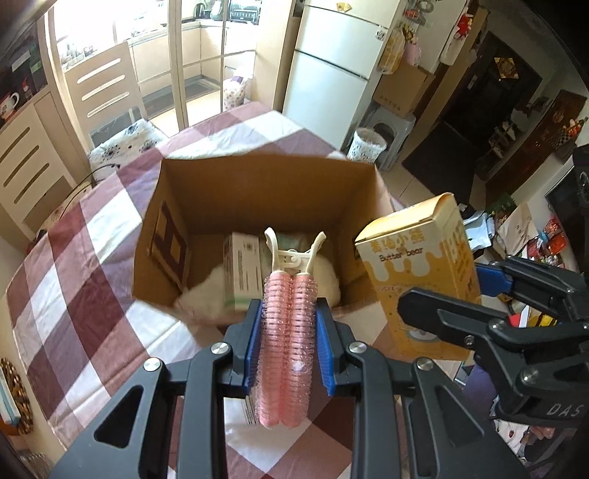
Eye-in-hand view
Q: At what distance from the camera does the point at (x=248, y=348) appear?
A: about 7.9 cm
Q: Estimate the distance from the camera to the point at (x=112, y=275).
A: about 27.5 cm
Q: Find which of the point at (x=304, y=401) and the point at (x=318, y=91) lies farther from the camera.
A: the point at (x=318, y=91)
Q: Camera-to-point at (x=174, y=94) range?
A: about 109.3 cm
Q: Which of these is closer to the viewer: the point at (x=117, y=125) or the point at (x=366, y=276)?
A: the point at (x=366, y=276)
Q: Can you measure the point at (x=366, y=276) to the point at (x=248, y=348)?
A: about 19.6 cm
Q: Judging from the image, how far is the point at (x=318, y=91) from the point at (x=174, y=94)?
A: about 96.0 cm
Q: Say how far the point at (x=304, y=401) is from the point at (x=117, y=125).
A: about 155.0 cm
